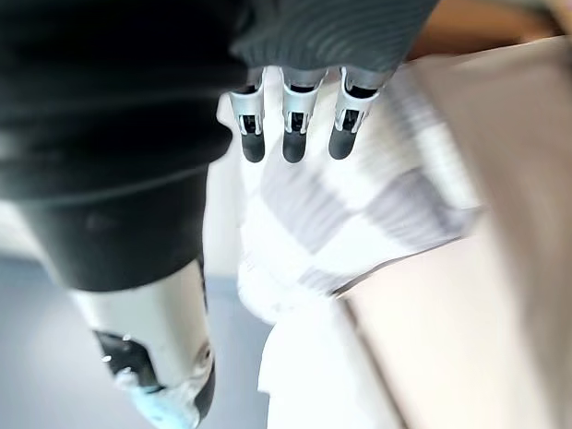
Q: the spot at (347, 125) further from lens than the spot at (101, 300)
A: Yes.
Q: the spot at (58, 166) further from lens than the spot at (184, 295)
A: No.
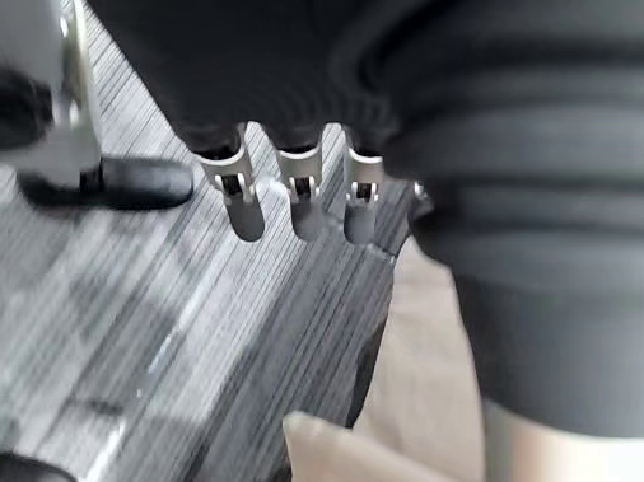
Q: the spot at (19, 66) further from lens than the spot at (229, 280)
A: No.
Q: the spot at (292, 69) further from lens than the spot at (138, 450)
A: No.
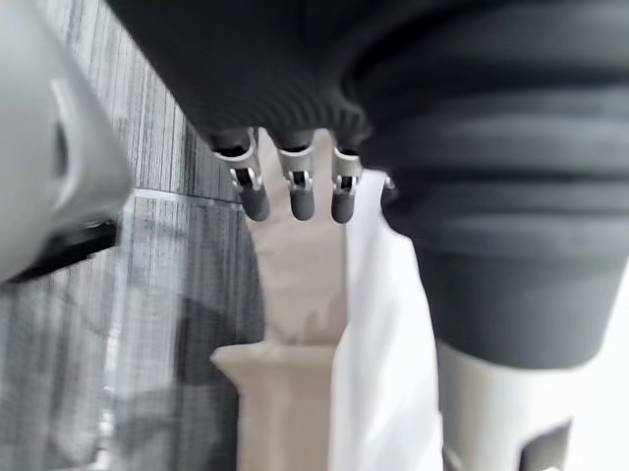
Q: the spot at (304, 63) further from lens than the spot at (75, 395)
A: No.
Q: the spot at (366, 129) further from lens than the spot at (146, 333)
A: No.
